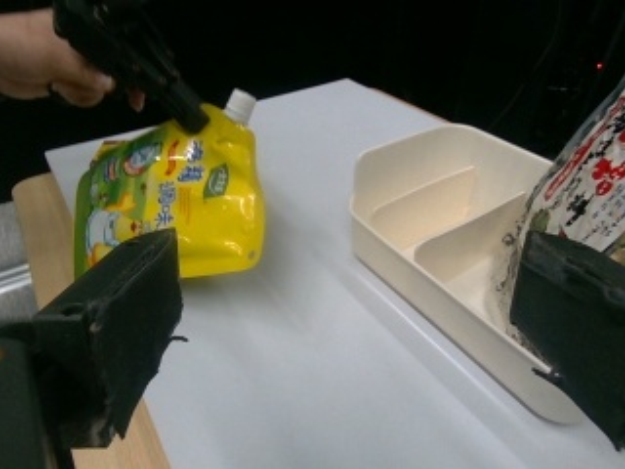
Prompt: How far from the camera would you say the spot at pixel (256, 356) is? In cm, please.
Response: 30.6 cm

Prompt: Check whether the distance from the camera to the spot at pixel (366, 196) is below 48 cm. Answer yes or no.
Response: yes

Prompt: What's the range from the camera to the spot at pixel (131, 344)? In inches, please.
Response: 2.8 in

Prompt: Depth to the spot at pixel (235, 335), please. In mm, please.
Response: 321 mm

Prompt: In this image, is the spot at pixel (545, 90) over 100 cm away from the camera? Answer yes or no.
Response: yes

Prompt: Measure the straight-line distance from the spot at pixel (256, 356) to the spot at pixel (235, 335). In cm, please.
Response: 2.6 cm

